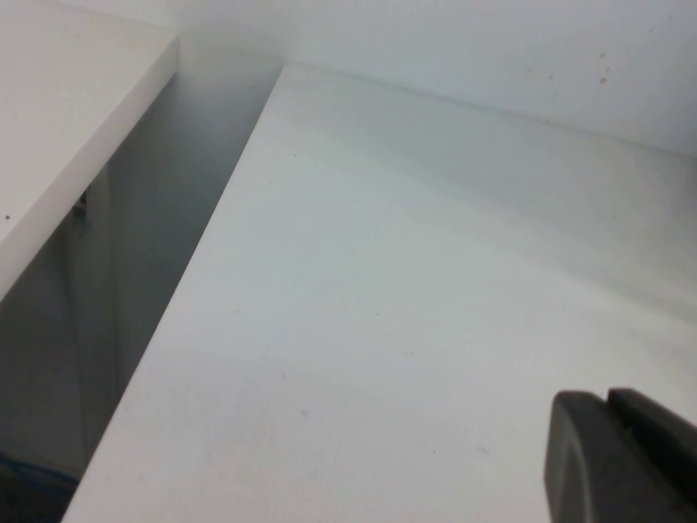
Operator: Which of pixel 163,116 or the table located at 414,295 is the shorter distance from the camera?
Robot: I'd say the table located at 414,295.
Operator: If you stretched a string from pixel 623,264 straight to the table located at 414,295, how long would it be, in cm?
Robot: About 17.1 centimetres, straight-line.
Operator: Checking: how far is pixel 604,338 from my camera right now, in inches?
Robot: Approximately 15.5 inches.
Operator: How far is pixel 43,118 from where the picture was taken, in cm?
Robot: The camera is 44.8 centimetres from pixel 43,118.
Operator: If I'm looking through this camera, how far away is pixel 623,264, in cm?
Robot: Depth: 46.3 centimetres.
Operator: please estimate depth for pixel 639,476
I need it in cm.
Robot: The depth is 8.2 centimetres.
